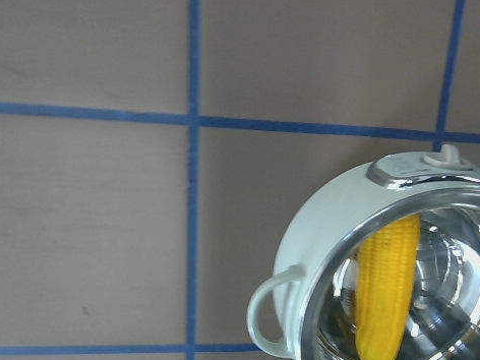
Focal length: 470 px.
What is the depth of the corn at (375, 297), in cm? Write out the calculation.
True span ≈ 4.7 cm
Edge pixels: (356, 295), (409, 301)
Apparent span = √((409 - 356)² + (301 - 295)²) = 53 px
Distance from the camera = focal length × true span / apparent span = 470 × 4.7 / 53 = 41.7 cm
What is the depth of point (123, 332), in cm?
48.4
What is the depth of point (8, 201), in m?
0.427
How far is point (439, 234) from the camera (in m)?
0.460
